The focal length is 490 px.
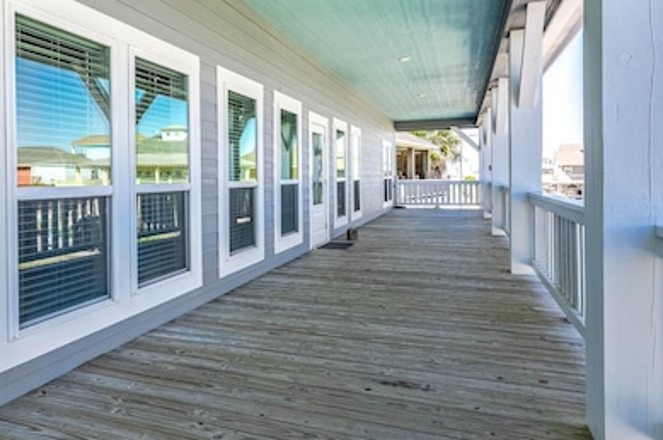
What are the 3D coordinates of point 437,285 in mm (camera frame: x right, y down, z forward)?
(948, 603, 4886)

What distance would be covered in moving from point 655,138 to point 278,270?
13.3ft

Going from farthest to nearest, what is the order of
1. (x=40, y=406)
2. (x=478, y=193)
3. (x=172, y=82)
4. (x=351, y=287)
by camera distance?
(x=478, y=193)
(x=351, y=287)
(x=172, y=82)
(x=40, y=406)

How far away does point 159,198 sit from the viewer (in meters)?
3.36

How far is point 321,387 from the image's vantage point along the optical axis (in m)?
2.51

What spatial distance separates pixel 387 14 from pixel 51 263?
13.4 feet

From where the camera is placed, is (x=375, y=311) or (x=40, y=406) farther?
(x=375, y=311)

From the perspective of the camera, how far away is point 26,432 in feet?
6.30

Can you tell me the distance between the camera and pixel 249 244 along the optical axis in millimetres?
4936

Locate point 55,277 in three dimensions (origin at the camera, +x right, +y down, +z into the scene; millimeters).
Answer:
(-1498, 316, 2452)

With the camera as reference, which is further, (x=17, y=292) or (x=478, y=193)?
(x=478, y=193)

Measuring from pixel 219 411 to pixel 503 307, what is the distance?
2664 millimetres

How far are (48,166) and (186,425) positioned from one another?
147 cm

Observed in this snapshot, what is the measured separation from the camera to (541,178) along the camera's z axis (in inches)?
206

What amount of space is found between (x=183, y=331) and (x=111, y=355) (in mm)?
569

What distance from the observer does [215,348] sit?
2.98 meters

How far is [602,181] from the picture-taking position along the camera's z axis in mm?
1963

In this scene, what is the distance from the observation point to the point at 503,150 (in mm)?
8228

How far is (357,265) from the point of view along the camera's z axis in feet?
19.3

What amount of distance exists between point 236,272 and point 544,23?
12.2ft

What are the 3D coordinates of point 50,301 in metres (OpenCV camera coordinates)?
(-1.50, 0.44, 2.42)

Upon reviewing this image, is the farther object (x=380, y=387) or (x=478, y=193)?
(x=478, y=193)

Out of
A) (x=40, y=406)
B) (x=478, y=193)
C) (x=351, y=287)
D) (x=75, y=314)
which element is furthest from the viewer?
(x=478, y=193)
